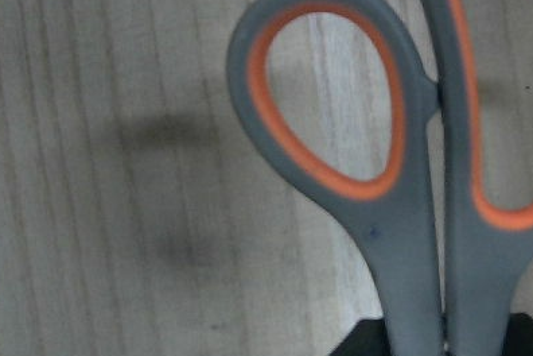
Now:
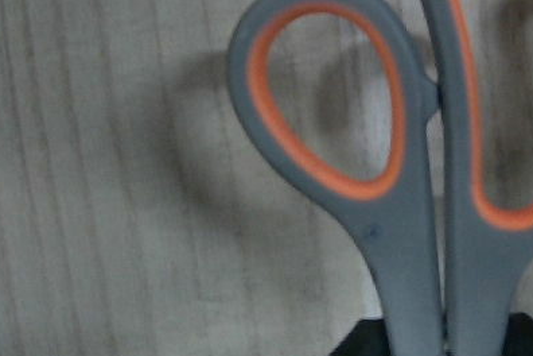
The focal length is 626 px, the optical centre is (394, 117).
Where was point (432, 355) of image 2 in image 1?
moved
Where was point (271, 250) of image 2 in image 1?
[253, 220]
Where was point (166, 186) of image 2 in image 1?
[162, 166]
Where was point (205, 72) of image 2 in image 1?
[195, 68]
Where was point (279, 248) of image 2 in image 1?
[260, 219]
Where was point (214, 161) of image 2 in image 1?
[204, 144]
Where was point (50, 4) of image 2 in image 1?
[63, 13]
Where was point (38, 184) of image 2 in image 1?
[52, 166]
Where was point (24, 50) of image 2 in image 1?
[41, 52]
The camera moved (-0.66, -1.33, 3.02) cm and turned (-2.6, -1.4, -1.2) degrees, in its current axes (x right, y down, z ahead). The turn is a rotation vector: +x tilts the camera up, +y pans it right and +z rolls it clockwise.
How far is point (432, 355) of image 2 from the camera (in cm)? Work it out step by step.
In image 1: it moved, so can't triangulate
Depth ≈ 12.5 cm
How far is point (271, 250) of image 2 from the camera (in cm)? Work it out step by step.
In image 1: (253, 220)
Lens distortion: small
With the camera's turn undone = (253, 220) rotated by (2.6, 1.4, 1.2) degrees = (268, 188)
Shift in y = 188 − 250 = -62 px
Pixels from centre = 188 − 117 = 71 px
Depth = (focal length × move down − pixels from centre × move ahead) ÷ shift = (626 × (-1.33) − 71 × 3.02) ÷ (-62) = (-832.58 − 214.42) ÷ (-62) = -1047 ÷ (-62) = 16.9 cm
